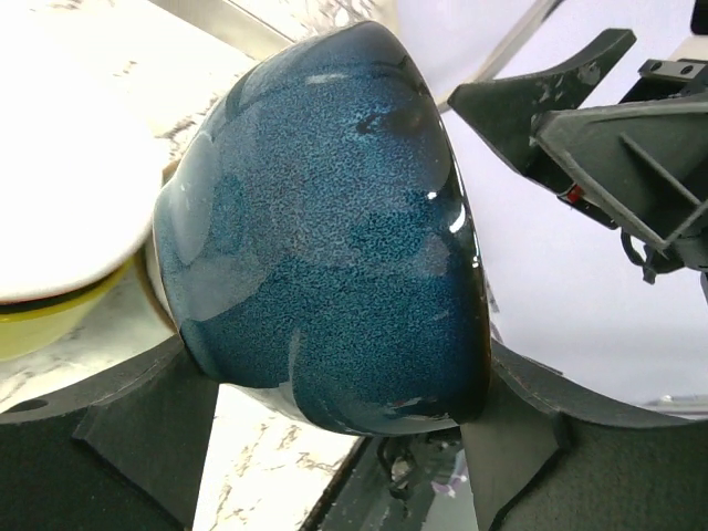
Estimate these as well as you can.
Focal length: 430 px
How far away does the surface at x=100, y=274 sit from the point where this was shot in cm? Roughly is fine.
Looks like 16 cm.
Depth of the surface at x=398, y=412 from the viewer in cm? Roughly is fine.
The depth is 9 cm.
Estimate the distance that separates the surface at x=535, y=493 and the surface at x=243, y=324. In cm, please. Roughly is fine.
roughly 7 cm
